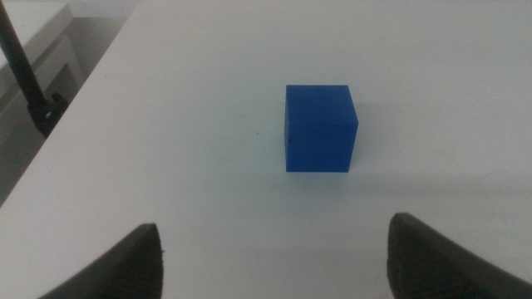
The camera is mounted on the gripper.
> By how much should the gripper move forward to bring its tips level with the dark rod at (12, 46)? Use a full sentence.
To be level with the dark rod at (12, 46), the gripper must still advance 323mm.
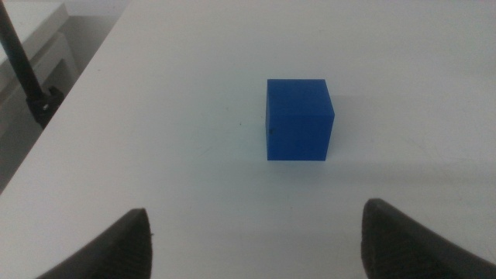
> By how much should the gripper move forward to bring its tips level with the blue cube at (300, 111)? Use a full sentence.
To be level with the blue cube at (300, 111), the gripper must still advance 147mm.
